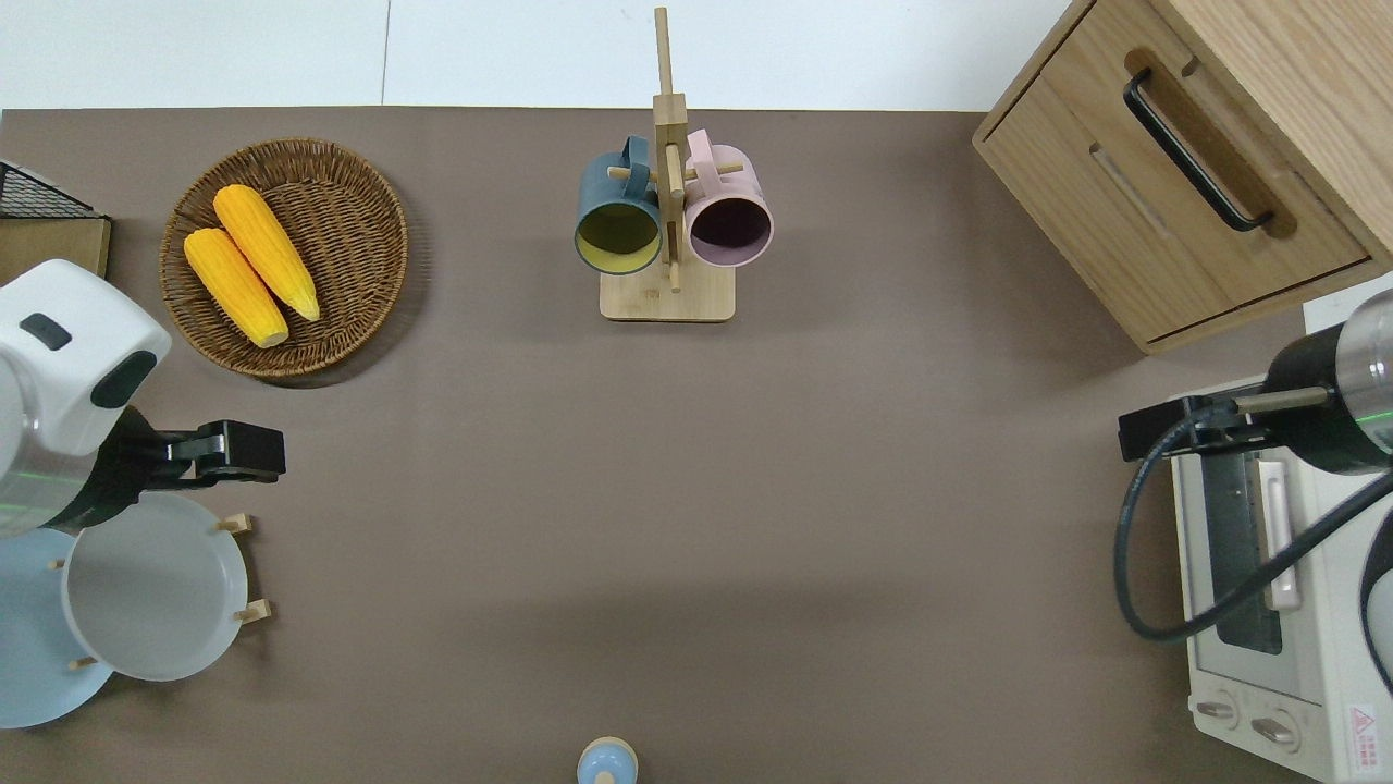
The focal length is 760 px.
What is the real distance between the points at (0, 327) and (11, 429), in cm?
5.8
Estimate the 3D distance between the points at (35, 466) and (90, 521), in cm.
8.1
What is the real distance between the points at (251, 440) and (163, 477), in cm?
5.0
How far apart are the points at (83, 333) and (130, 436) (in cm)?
7.3
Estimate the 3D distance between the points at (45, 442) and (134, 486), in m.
0.081
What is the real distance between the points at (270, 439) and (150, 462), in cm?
7.1
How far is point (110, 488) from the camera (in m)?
0.378
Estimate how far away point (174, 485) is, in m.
0.438
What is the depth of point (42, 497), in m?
0.332
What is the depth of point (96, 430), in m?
0.345
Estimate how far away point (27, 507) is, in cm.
32.8
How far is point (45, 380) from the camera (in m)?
0.325
